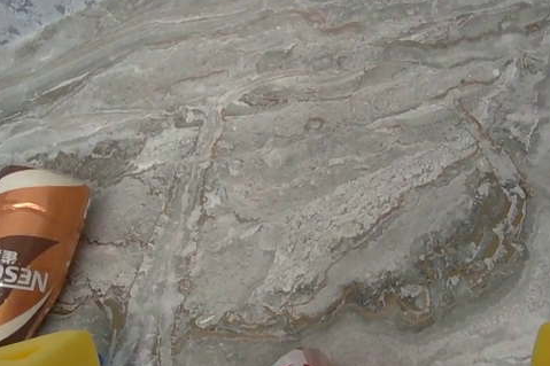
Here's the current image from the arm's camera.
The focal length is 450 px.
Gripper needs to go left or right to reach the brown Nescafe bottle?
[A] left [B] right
[A] left

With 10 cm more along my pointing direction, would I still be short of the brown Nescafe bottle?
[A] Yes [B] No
[A] Yes

